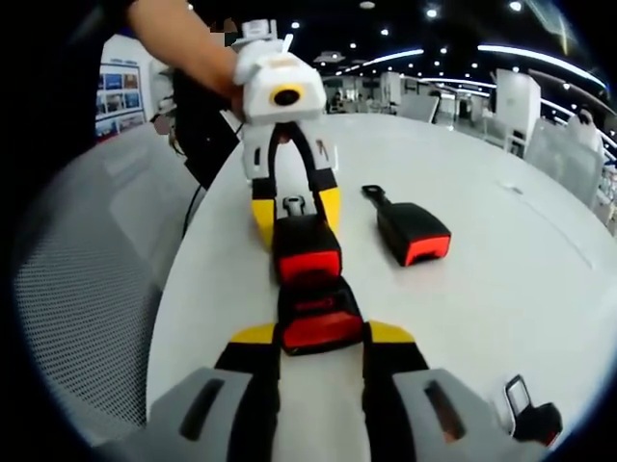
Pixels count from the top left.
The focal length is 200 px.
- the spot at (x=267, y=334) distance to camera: 3.7 inches
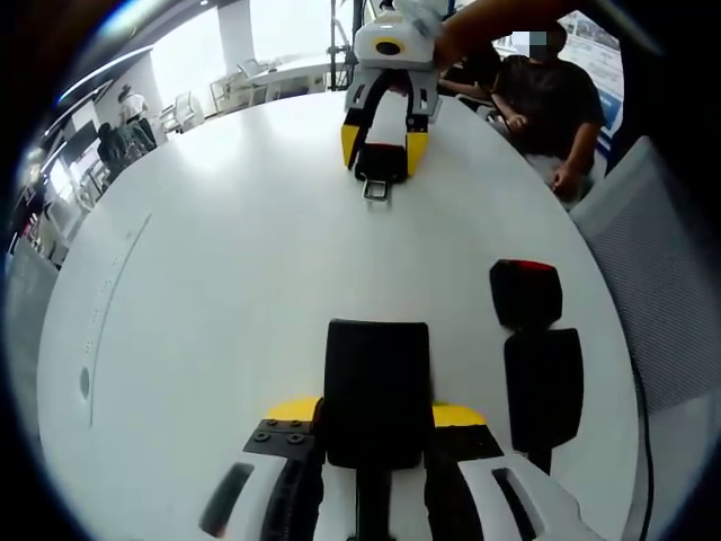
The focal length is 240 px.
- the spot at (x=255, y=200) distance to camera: 8.5 inches
